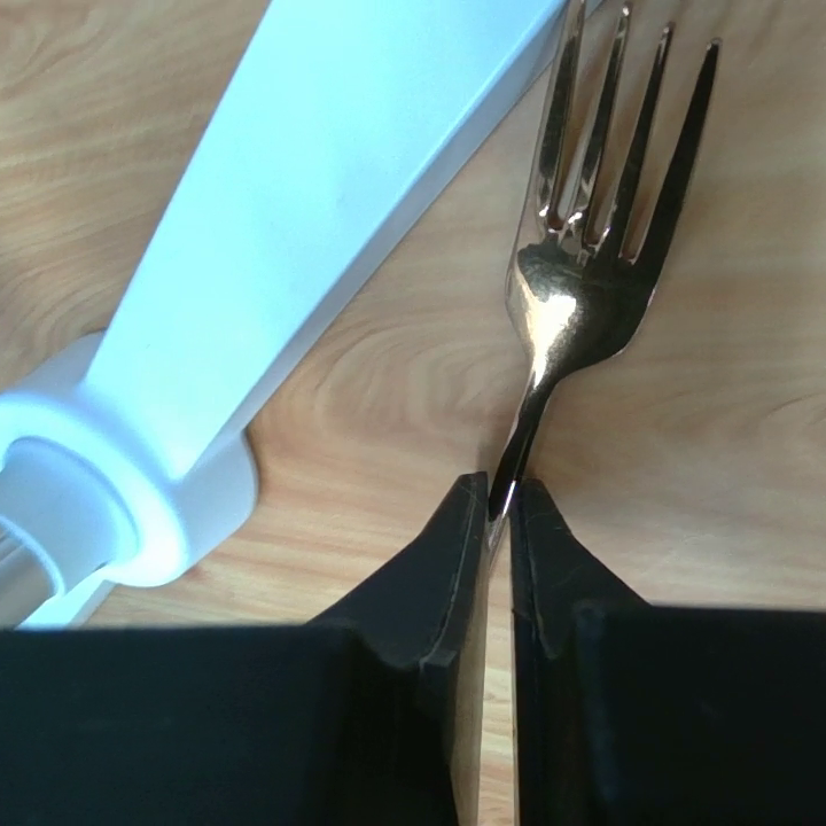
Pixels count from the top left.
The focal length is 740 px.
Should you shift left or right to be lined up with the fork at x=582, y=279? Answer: Right
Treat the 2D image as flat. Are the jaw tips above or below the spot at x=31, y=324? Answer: Below
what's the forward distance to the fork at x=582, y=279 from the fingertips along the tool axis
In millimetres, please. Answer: 6 millimetres
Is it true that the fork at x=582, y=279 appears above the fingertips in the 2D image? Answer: Yes
